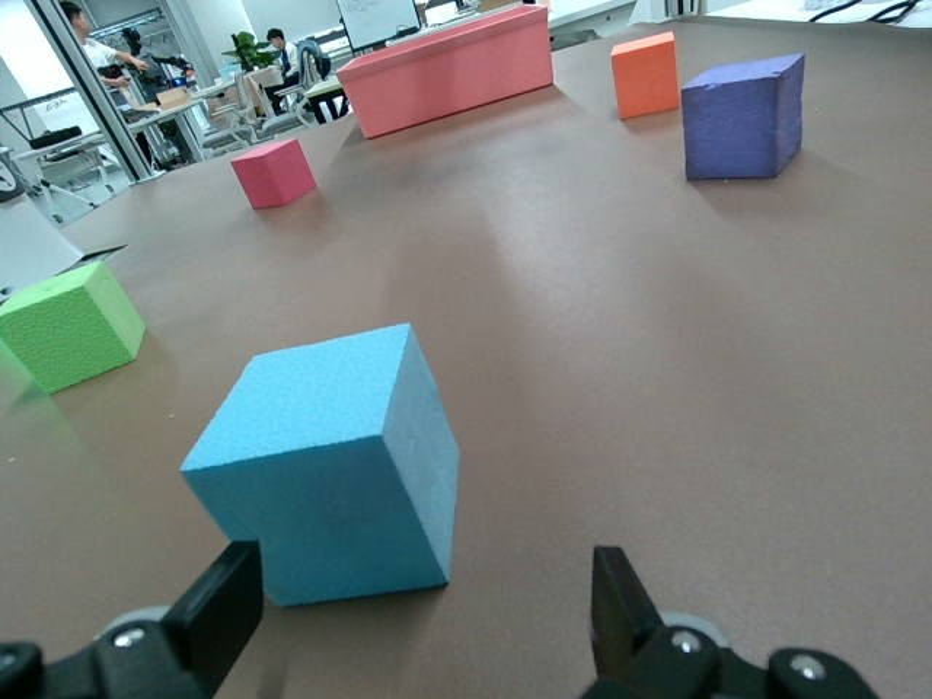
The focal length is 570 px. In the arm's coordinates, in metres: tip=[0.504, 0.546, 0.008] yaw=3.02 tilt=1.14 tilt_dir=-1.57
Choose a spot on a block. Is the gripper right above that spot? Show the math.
Block: pixel (326, 468)
Where the gripper would land: (432, 556)
Error right in the picture: about -0.018 m
Error up in the picture: about 0.004 m
Picture right, in the arm's axes = (cos(yaw), sin(yaw)) = (cos(3.02), sin(3.02)) = (-0.993, 0.121)
Picture up, in the arm's axes = (-sin(yaw), cos(yaw)) = (-0.121, -0.993)
Move = error right * picture right + error up * picture up = -0.018 * (-0.993, 0.121) + 0.004 * (-0.121, -0.993) = (0.017, -0.006) m
New position = tip + move = (0.504, 0.546) + (0.017, -0.006) = (0.521, 0.540) m
Length of the move = sqrt(0.017^2 + (-0.006)^2) = 0.018 m
Lined up (within 0.02 m)? 0.018 < 0.02, so yes
